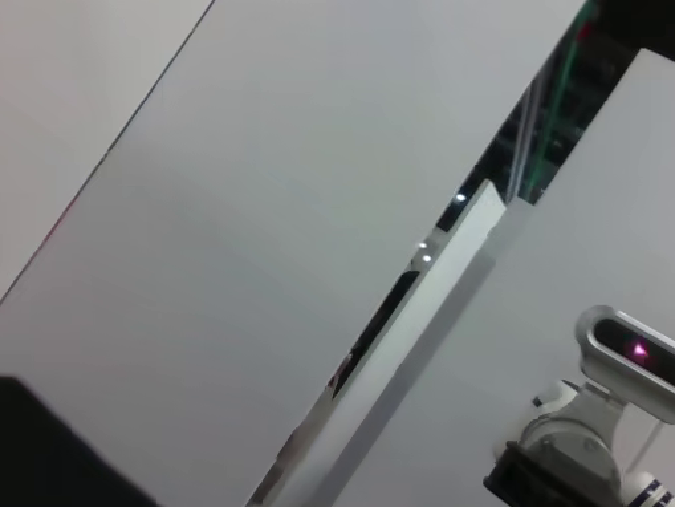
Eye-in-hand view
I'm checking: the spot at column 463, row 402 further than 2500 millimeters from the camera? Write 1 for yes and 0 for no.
0

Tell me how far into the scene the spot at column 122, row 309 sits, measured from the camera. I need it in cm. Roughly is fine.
I'd estimate 100 centimeters.

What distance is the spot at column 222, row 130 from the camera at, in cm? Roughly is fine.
It's 101 centimeters away.

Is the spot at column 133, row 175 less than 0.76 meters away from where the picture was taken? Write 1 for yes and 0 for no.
0

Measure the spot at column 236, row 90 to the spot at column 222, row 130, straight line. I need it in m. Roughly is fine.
About 0.05 meters.

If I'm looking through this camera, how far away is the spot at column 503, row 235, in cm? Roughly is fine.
The depth is 294 centimeters.

